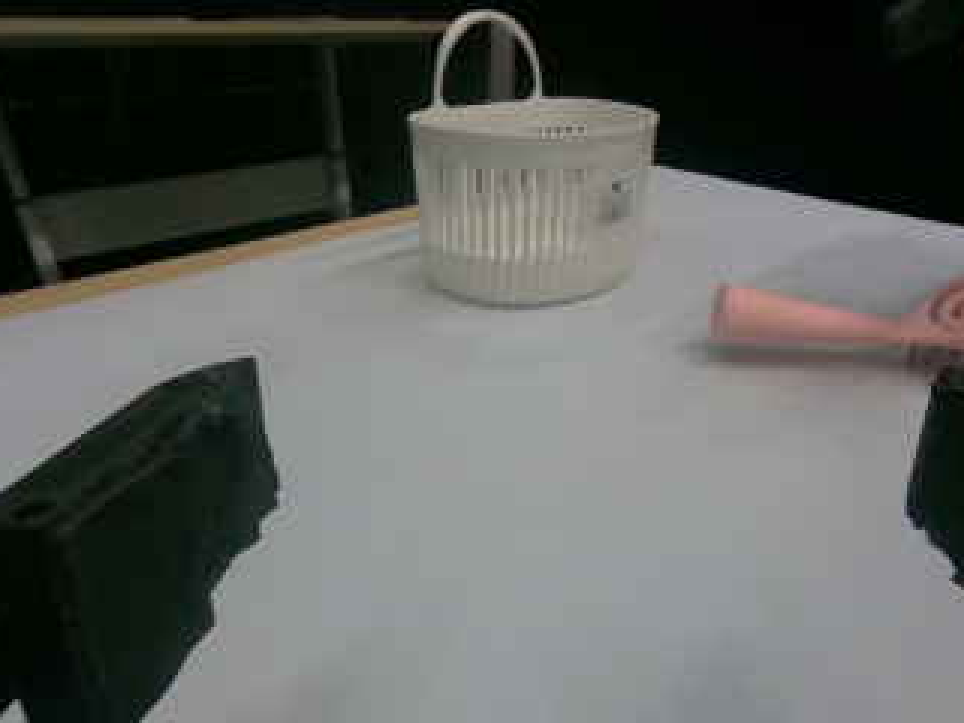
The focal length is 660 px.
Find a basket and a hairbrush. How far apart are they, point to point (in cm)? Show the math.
Basket: pixel (534, 194), depth ≈ 35.3 cm
Hairbrush: pixel (944, 323), depth ≈ 32.2 cm
Gap in the image plane ≈ 21.5 cm
Depth gap = 35.3 - 32.2 = 3.1 cm
Distance = √(gap in the image plane² + depth gap²) = √(21.5² + 3.1²) = 21.7 cm
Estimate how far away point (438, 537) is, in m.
0.224
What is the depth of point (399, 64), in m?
2.088
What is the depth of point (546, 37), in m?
1.562
